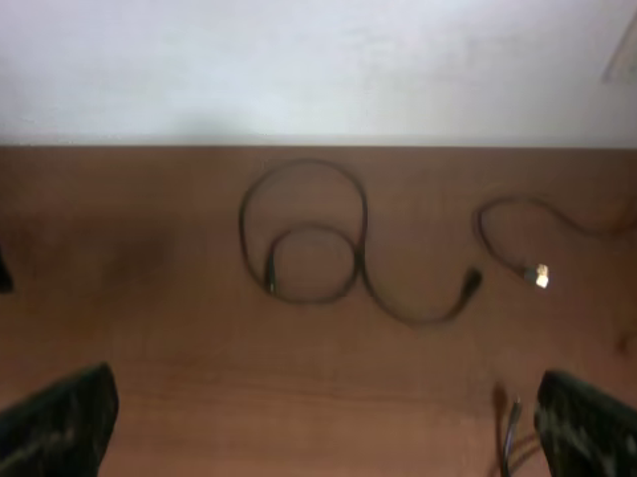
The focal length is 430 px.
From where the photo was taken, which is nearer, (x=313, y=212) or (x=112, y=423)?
(x=112, y=423)

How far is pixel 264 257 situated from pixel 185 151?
0.859ft

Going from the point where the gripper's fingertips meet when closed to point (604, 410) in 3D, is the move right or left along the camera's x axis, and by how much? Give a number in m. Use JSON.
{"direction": "right", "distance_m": 0.047}

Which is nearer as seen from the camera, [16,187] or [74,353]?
[74,353]

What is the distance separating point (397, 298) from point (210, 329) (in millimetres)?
241

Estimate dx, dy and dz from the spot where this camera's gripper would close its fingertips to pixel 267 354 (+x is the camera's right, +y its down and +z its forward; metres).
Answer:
(-0.064, 0.107, 0.430)

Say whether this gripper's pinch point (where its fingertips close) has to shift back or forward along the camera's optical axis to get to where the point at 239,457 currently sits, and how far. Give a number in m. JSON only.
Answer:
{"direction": "forward", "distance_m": 0.369}

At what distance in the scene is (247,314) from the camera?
556 mm

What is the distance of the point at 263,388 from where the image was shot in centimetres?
50.2

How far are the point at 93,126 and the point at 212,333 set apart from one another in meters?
0.446

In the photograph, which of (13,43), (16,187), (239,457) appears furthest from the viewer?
(16,187)

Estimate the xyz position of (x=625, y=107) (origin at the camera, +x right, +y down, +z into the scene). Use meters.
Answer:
(0.450, -0.191, 0.612)

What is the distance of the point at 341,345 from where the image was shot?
52.4cm

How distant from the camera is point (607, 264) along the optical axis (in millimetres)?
555

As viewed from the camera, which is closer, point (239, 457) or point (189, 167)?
point (239, 457)

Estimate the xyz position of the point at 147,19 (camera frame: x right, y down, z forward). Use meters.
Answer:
(-0.226, -0.291, 0.571)

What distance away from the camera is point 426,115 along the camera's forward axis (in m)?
0.661

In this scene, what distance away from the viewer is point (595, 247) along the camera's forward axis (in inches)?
22.49

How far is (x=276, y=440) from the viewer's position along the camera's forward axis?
0.470m

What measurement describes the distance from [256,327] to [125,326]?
172 mm

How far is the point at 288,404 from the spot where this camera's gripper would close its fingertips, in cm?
42.6

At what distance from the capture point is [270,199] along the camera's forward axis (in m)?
0.659

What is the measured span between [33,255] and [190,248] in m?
0.232

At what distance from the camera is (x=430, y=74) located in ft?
1.969

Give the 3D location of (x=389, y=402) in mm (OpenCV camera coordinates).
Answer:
(80, 185, 483)

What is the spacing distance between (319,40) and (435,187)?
0.269m

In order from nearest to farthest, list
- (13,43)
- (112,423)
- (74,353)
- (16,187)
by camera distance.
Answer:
(112,423)
(74,353)
(13,43)
(16,187)
